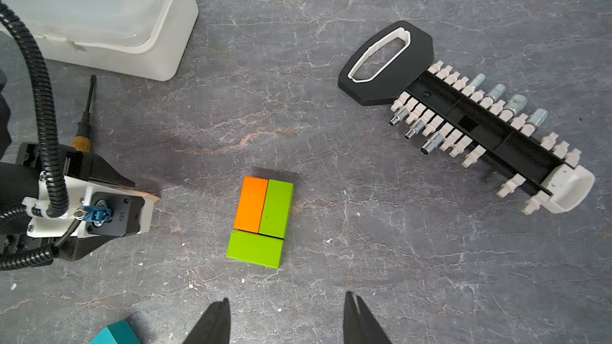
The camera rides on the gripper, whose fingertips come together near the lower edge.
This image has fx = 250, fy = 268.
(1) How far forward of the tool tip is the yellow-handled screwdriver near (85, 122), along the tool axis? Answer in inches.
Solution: approx. 11.6 inches
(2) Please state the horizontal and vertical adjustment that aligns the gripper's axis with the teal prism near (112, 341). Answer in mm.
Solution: left 185 millimeters; down 173 millimeters
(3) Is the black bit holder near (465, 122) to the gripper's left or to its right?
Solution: right
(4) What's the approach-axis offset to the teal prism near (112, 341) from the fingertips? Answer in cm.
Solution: approx. 10.1 centimeters
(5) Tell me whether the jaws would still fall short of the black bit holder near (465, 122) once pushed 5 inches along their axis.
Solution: yes
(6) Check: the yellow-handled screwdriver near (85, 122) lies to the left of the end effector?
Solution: yes
